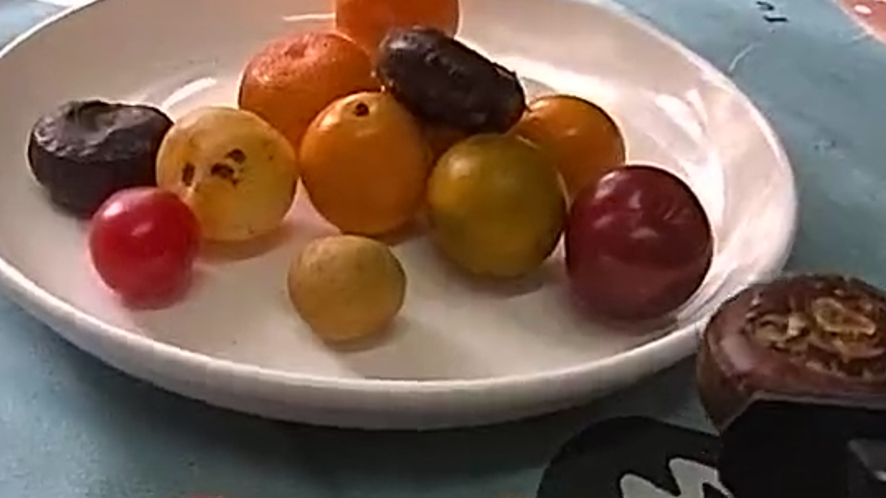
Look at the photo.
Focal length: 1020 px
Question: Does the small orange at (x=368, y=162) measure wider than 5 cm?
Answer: No.

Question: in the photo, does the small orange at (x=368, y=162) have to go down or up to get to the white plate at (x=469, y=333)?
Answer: Down.

